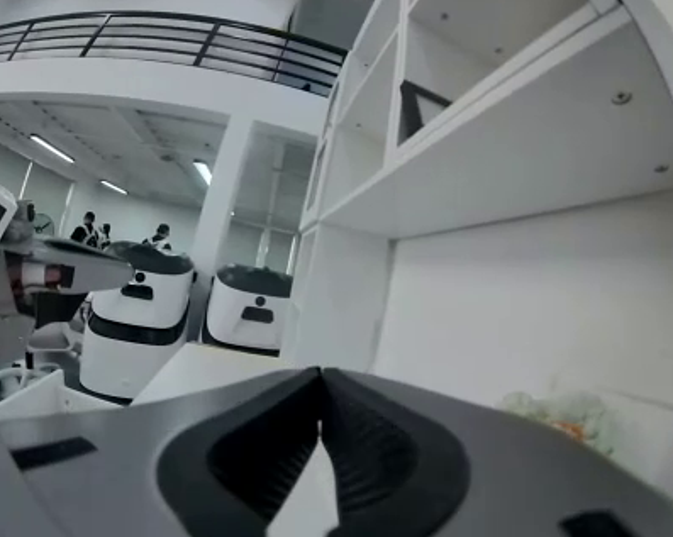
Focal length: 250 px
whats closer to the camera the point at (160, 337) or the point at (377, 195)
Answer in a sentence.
Between the point at (160, 337) and the point at (377, 195), the one more in the foreground is the point at (377, 195).
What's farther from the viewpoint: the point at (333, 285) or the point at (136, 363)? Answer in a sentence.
Out of the point at (333, 285) and the point at (136, 363), the one further from the camera is the point at (136, 363).
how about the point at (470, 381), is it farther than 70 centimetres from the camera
no
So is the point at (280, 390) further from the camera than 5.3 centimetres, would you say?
yes
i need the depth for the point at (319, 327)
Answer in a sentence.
The picture puts the point at (319, 327) at a depth of 71.1 centimetres.
